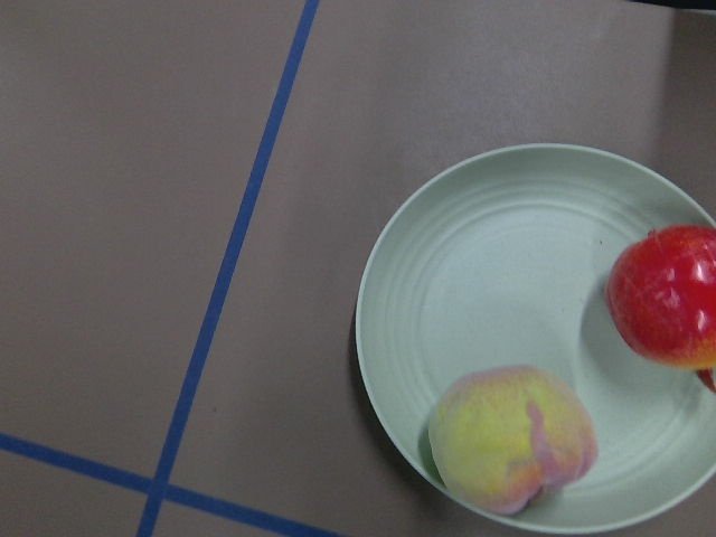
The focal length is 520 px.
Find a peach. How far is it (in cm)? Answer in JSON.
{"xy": [510, 431], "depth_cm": 24.4}
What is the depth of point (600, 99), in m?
0.357
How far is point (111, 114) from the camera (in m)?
0.388
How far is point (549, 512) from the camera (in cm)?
29.3
